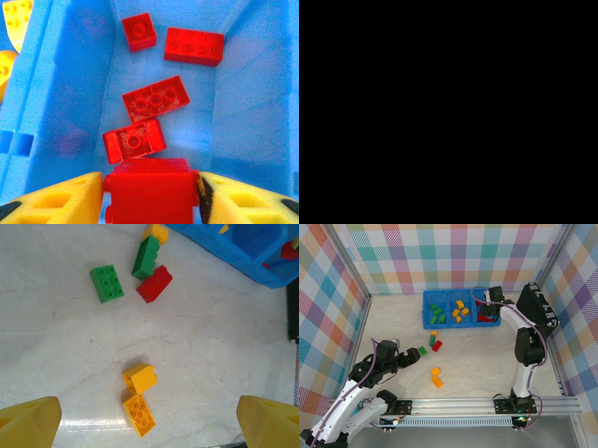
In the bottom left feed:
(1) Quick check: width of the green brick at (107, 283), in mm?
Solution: About 36mm
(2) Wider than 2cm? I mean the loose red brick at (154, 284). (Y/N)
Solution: Y
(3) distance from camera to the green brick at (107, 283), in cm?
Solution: About 25.8cm
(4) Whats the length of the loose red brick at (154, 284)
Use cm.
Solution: About 6.6cm
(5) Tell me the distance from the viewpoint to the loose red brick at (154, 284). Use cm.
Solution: About 30.2cm
